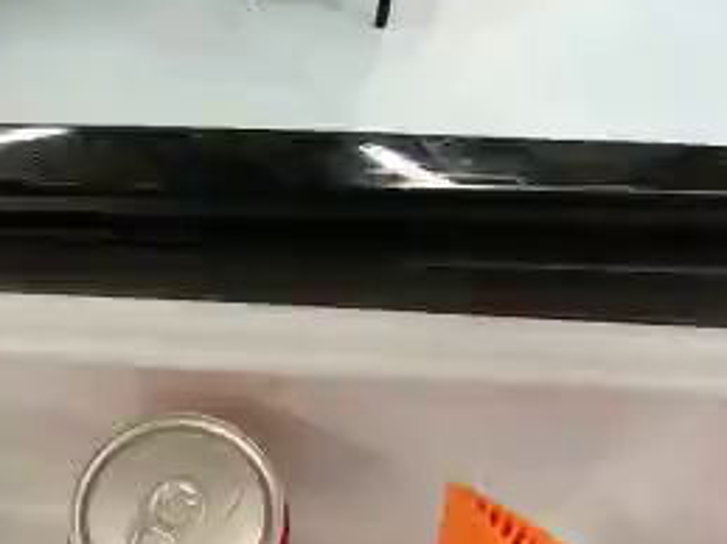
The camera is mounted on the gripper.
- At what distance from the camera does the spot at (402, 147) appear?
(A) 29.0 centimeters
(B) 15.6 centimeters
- B
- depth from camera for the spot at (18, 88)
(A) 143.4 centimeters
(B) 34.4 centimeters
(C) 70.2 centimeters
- A
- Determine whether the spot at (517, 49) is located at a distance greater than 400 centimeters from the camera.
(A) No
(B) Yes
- A
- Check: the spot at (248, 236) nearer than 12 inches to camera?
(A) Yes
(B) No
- A
